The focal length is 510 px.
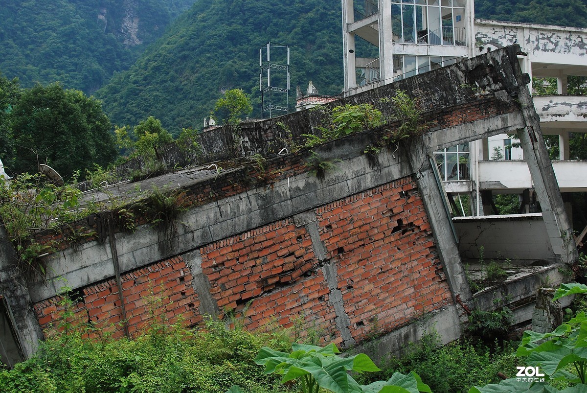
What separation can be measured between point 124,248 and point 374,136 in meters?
4.02

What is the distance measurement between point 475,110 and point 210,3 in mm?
45931

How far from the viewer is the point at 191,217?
23.2 feet

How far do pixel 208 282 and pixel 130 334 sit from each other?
1.21m

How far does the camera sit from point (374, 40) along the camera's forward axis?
74.3ft

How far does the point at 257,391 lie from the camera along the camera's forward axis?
213 inches

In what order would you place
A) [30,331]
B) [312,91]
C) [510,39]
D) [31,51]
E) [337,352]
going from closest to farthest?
[337,352] → [30,331] → [510,39] → [312,91] → [31,51]

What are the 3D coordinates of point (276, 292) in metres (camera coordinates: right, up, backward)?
(-0.24, -1.39, -7.44)

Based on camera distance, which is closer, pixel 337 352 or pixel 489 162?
pixel 337 352

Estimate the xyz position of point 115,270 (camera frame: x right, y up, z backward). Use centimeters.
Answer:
(-234, -97, -675)

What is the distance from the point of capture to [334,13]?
41.4 m

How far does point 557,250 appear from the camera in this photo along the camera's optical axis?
923 cm

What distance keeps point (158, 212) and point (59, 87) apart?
21054 mm

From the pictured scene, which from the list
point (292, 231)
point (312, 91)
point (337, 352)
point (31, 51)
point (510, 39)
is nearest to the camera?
point (337, 352)

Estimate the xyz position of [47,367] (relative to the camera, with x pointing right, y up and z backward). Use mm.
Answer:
(-2660, -1844, -5539)

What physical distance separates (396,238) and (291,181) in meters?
1.94

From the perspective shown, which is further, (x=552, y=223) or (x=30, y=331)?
(x=552, y=223)

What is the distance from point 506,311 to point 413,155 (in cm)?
293

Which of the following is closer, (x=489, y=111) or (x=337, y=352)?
(x=337, y=352)

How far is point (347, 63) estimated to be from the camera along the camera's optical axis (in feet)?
72.6

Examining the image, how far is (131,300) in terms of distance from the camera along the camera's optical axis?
6.84 m

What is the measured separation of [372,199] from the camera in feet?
26.1

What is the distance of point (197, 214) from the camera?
711 cm
